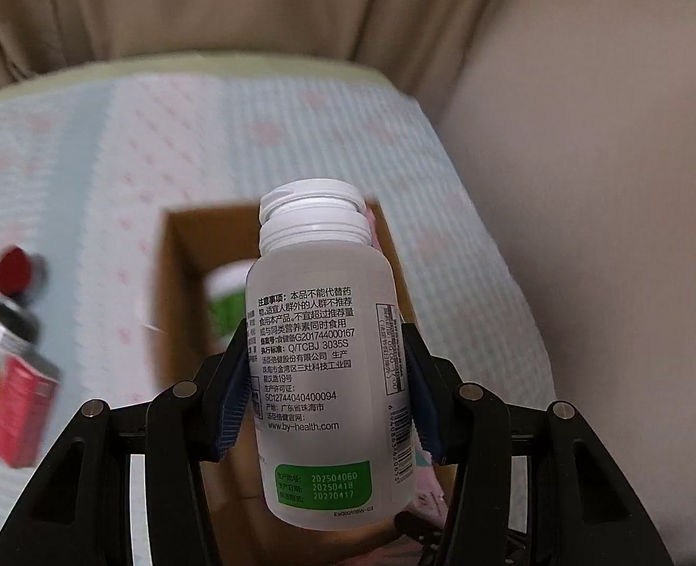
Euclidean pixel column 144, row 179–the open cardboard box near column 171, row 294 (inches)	8.5
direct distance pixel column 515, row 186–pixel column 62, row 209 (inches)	28.2
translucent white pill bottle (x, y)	column 323, row 346
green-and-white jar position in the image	column 225, row 302
